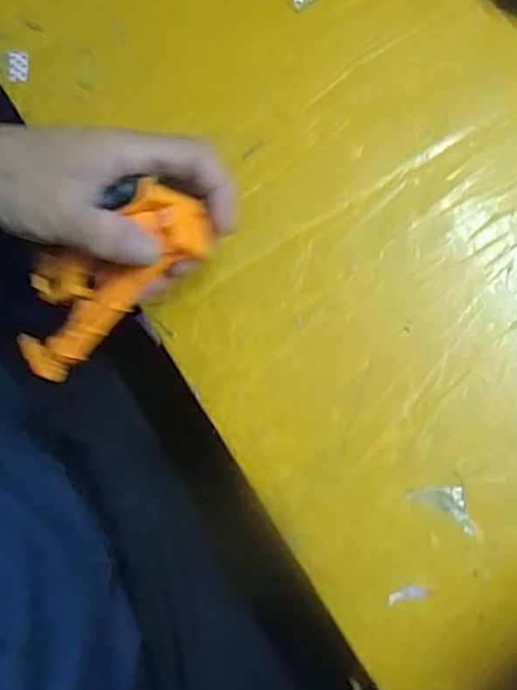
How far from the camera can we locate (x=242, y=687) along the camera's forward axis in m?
0.49

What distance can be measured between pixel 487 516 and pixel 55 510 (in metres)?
0.25

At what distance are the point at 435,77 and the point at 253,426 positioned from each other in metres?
0.25

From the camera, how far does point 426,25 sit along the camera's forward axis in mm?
391

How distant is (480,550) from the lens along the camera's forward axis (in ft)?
1.12

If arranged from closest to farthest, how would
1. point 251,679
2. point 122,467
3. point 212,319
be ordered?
1. point 212,319
2. point 122,467
3. point 251,679

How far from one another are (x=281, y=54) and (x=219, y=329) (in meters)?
0.19

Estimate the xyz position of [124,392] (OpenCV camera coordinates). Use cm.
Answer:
(-9.8, 3.4, 47.2)

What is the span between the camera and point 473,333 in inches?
14.18

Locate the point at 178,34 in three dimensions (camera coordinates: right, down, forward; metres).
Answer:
(-0.053, -0.210, 0.415)

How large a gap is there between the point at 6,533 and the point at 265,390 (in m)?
0.16

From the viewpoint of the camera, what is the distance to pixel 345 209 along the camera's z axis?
0.38m

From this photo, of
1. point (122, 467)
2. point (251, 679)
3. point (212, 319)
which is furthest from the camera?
point (251, 679)

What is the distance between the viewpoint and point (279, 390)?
372 millimetres

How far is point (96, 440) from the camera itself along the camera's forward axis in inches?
17.38

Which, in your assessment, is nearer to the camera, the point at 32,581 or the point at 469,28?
the point at 32,581

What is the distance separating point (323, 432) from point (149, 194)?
16.5 cm

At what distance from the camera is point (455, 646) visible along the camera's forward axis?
33.4cm

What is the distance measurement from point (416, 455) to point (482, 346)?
7.7 cm

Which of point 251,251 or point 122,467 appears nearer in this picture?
point 251,251

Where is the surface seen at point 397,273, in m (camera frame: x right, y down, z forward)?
(0.087, -0.045, 0.371)

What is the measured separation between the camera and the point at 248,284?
37.9 centimetres

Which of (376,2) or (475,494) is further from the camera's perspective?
(376,2)
